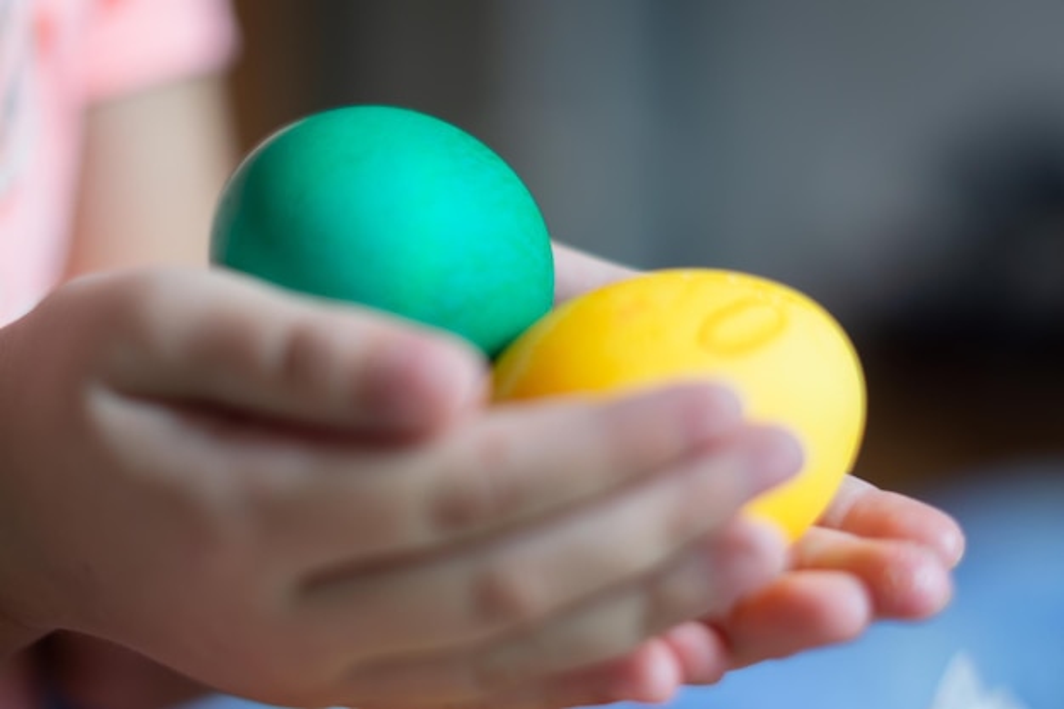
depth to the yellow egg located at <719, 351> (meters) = 0.29
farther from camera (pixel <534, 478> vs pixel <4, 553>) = pixel <4, 553>
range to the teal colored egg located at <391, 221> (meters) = 0.31
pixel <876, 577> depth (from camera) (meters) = 0.28
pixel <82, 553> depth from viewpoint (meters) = 0.27
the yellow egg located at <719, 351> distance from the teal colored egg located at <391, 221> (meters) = 0.05
